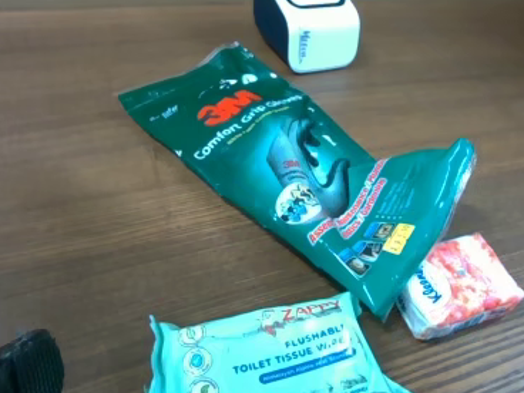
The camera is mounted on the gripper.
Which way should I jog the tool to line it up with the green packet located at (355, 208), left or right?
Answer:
right
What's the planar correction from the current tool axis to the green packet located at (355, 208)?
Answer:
3.8 cm to the right, 8.2 cm down
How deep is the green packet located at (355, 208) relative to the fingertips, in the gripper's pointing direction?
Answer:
21.6 cm
